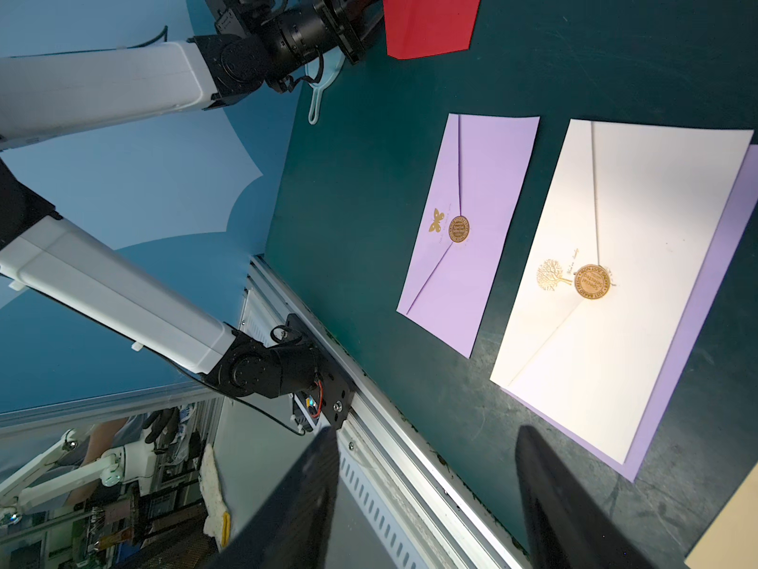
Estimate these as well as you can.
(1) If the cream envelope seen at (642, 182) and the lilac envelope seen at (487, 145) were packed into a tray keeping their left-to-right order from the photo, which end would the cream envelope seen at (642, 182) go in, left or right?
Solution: right
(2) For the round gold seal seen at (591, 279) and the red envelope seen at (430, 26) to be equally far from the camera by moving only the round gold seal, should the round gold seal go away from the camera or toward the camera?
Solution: away from the camera
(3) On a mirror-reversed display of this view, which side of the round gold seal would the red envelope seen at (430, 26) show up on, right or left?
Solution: right
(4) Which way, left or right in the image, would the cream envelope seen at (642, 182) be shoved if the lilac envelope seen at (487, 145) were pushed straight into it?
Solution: right
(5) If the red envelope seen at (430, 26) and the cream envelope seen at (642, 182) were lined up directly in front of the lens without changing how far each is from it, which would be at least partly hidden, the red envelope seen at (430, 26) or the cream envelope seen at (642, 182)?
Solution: the red envelope
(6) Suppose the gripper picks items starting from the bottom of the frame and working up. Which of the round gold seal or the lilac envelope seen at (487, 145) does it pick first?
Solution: the round gold seal
